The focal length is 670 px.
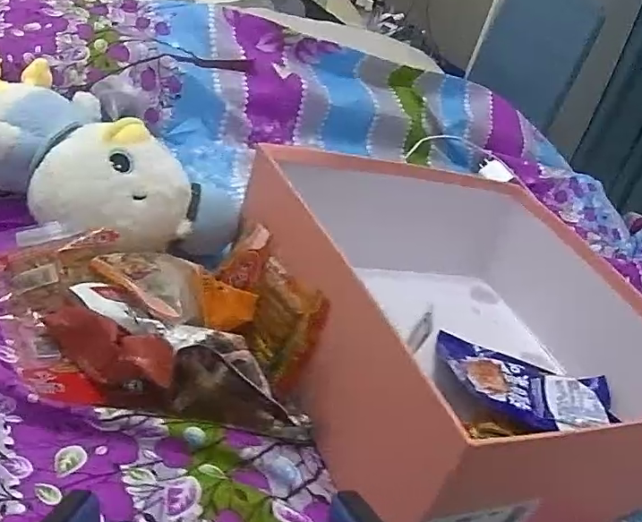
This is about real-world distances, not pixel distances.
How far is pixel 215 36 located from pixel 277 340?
522mm

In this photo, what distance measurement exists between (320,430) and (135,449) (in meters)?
0.123

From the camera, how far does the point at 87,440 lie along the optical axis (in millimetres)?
379

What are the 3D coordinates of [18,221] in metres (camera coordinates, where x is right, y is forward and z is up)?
(-0.262, 0.545, 0.040)

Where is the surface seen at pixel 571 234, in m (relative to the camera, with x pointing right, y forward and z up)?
(0.250, 0.636, 0.032)

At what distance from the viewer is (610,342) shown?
1.908 feet

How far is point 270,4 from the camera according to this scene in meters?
1.454

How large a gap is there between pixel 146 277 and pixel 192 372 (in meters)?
0.093

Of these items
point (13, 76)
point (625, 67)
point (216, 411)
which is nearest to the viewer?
point (216, 411)

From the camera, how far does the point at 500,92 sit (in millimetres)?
2045

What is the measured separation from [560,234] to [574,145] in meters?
2.188

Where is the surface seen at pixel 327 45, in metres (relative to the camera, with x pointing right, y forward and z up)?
(0.016, 0.921, 0.307)

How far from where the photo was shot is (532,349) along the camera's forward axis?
2.133 feet

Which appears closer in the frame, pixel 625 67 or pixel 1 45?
pixel 1 45

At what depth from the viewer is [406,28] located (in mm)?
2213

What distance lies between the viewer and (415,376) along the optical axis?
34.5cm

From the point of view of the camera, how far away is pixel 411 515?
1.114ft

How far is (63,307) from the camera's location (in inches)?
18.14

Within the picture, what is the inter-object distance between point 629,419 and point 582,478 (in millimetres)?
202

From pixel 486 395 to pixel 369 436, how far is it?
0.532ft

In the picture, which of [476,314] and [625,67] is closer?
[476,314]

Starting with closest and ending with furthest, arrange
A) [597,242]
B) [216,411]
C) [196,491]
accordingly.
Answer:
[196,491], [216,411], [597,242]

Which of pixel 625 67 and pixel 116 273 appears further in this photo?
pixel 625 67
